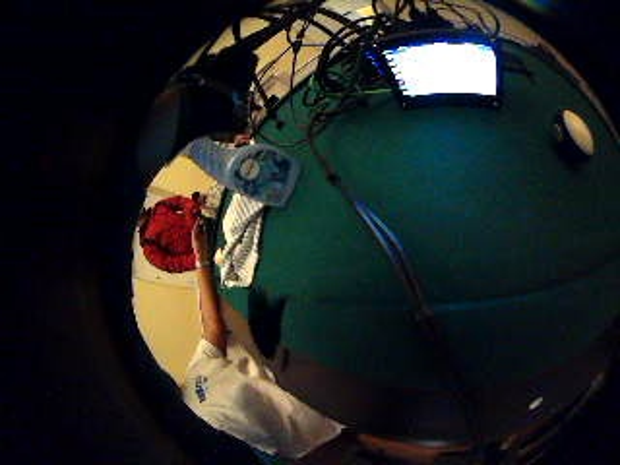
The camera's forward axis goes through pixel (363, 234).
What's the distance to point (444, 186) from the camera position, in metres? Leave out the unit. 0.131
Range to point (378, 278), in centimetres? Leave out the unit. 14.3
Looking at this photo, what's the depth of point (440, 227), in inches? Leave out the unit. 5.0
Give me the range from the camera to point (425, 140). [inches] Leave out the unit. 5.9
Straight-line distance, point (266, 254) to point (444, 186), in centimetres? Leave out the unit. 29.1
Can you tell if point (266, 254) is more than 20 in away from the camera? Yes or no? no
